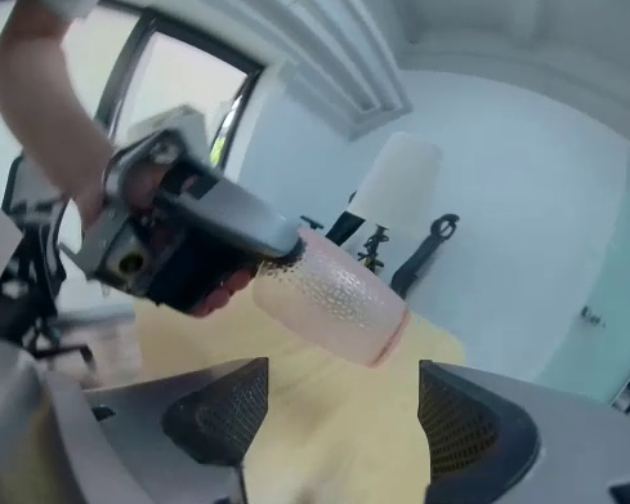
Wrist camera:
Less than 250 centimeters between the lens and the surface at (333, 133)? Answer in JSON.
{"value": true}
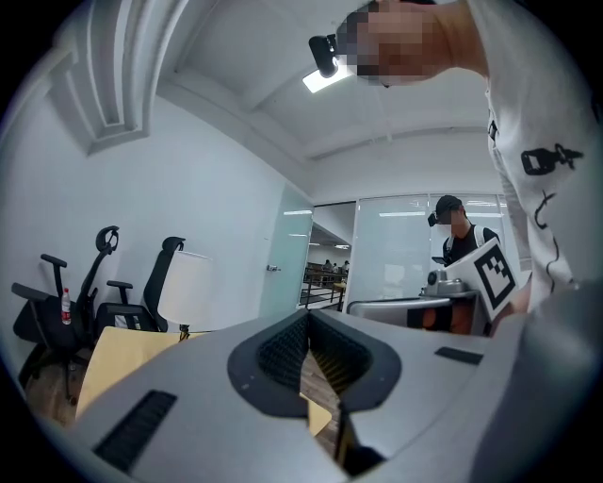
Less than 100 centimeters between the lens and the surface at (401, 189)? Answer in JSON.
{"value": false}
